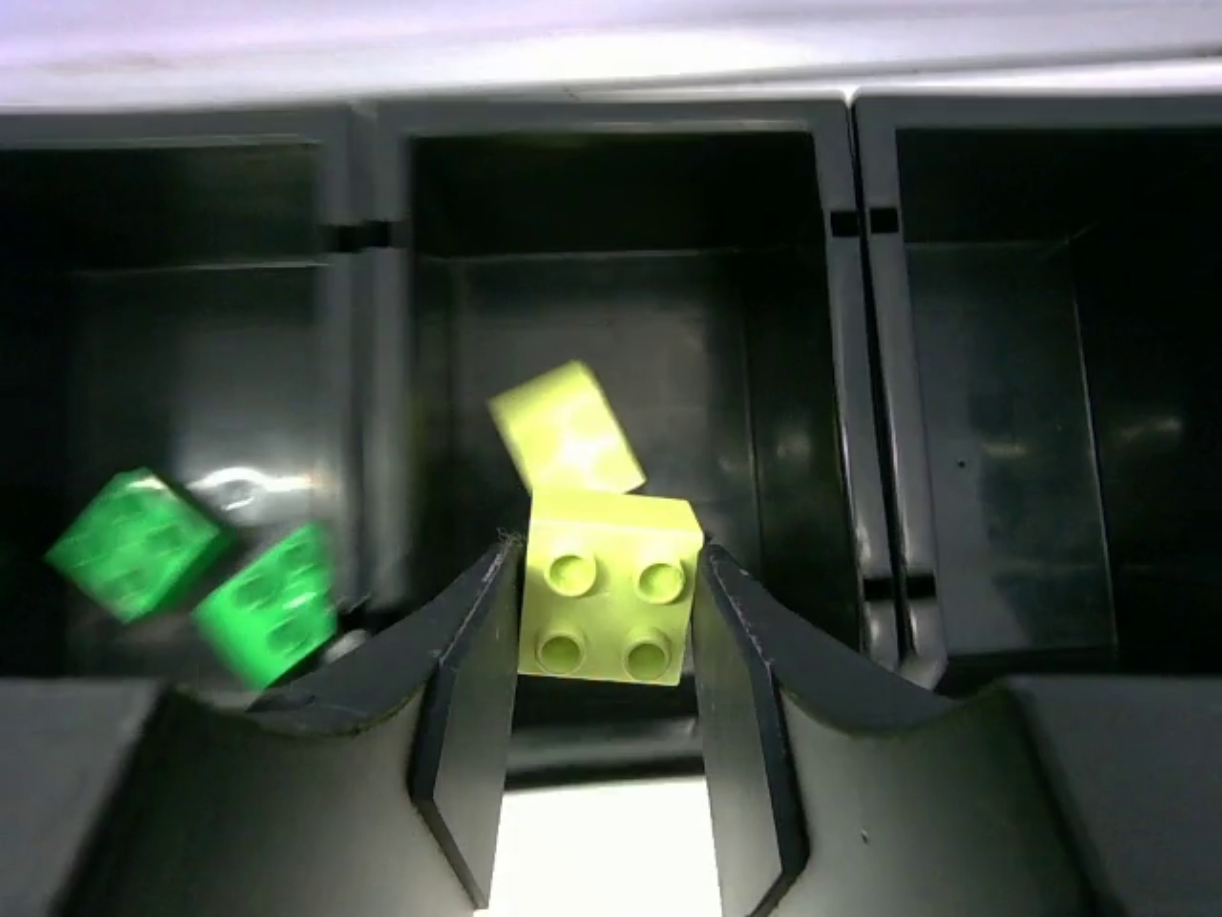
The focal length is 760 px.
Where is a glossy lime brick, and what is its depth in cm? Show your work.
Pixel: (608, 554)
Opposite edges: (603, 678), (619, 496)
Size in pixels = √((619 − 603)² + (678 − 496)²) = 183 px
Real size ≈ 3.4 cm
Depth = focal length × real size / size in pixels = 760 × 3.4 / 183 = 14.1 cm
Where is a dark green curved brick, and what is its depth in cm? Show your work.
Pixel: (270, 616)
Opposite edges: (251, 566), (314, 650)
Size in pixels = √((314 − 251)² + (650 − 566)²) = 105 px
Real size ≈ 3.1 cm
Depth = focal length × real size / size in pixels = 760 × 3.1 / 105 = 22.4 cm
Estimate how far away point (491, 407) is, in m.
0.247
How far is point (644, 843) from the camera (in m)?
0.238
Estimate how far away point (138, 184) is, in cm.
19.1
